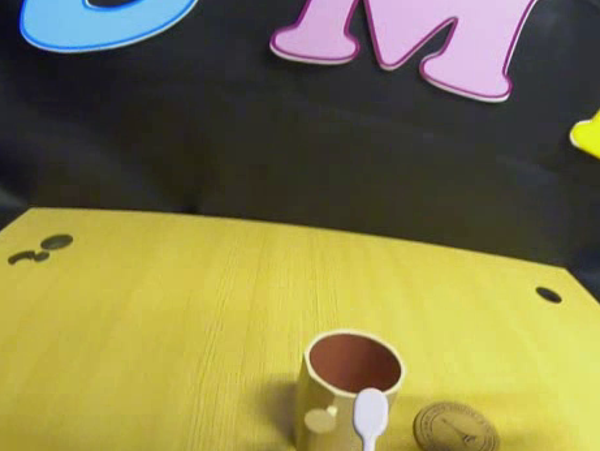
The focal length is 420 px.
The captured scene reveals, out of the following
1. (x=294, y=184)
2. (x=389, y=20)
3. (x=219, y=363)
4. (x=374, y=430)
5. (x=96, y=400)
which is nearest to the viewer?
(x=374, y=430)

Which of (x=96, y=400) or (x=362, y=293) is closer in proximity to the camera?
(x=96, y=400)

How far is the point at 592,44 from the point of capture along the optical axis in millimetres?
488

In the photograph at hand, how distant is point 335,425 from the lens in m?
0.22

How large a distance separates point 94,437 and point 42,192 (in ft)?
1.78

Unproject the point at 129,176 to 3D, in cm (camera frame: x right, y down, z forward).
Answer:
(-28.1, -10.5, 65.3)

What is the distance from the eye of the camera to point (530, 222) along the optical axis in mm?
681

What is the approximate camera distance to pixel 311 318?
48.5 centimetres

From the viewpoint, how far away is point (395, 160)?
2.090 feet

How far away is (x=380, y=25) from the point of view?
1.674 ft

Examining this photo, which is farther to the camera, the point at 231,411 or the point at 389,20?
the point at 389,20

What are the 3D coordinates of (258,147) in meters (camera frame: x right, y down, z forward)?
(-0.065, -0.136, 0.628)

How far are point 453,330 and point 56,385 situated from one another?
473 mm

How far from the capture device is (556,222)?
2.227ft

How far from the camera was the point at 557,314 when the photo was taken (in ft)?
1.89

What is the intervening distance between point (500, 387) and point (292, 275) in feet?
1.05

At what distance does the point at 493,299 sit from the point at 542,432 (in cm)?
28.6

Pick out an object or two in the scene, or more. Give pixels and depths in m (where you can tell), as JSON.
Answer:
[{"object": "toothbrush", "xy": [368, 445]}, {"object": "wooden desktop", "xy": [85, 373], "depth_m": 0.349}, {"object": "cup", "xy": [342, 396], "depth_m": 0.249}]
